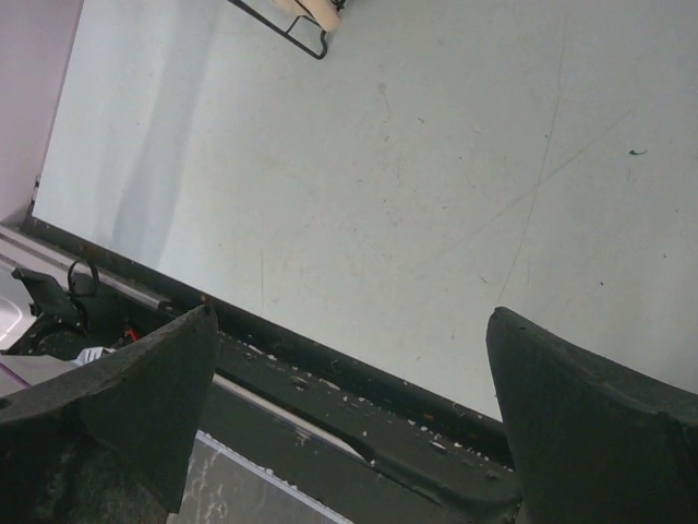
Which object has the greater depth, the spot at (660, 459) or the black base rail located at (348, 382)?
the black base rail located at (348, 382)
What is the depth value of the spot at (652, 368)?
36.5cm
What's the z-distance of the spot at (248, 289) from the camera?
53.1cm
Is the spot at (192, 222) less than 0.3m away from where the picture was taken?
no
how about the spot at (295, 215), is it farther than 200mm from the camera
yes
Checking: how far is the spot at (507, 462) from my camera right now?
40.7cm
